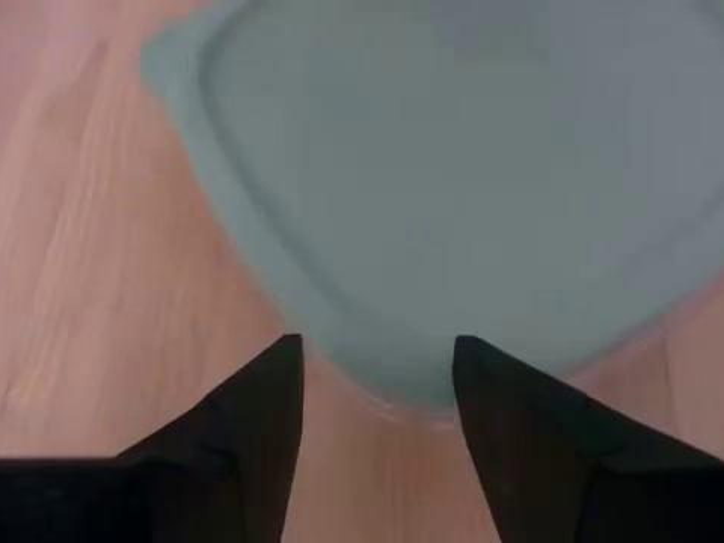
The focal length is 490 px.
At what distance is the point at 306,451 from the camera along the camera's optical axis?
175mm

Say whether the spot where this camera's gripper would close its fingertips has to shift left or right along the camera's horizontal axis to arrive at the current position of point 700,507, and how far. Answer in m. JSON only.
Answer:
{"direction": "right", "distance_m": 0.026}

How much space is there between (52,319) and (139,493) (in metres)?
0.203

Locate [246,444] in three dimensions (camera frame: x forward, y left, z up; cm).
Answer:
(6.1, 1.5, -2.2)

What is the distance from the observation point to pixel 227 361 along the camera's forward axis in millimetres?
189

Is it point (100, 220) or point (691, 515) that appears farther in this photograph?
point (100, 220)

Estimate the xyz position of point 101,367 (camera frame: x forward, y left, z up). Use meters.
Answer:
(0.192, 0.106, -0.039)

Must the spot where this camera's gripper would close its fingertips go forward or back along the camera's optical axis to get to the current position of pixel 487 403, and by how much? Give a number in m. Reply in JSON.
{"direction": "back", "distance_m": 0.022}

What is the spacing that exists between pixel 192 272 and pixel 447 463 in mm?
126

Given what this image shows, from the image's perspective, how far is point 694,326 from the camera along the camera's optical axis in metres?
0.179

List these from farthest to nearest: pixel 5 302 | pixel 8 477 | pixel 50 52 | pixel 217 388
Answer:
pixel 50 52, pixel 5 302, pixel 217 388, pixel 8 477

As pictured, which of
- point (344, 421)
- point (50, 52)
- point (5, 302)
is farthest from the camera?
point (50, 52)

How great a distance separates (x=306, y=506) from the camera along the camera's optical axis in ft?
0.552

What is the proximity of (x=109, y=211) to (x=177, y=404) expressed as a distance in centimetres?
9.6

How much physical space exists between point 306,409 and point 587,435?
0.421 feet

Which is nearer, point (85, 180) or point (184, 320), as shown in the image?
point (184, 320)

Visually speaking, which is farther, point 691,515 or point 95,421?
point 95,421

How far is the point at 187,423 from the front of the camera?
0.215 ft

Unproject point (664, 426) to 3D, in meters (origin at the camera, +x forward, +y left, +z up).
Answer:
(0.169, -0.102, -0.052)

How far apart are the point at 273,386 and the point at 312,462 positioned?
107mm

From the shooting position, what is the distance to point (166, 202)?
0.216m

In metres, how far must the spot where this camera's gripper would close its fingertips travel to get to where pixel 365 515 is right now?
0.085

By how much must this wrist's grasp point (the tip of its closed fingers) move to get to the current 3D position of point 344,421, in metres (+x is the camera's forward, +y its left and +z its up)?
(0.067, 0.011, -0.035)

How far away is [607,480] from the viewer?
58 millimetres

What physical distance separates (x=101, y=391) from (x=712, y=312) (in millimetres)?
232

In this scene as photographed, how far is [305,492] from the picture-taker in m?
0.170

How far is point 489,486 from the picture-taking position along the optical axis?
89 millimetres
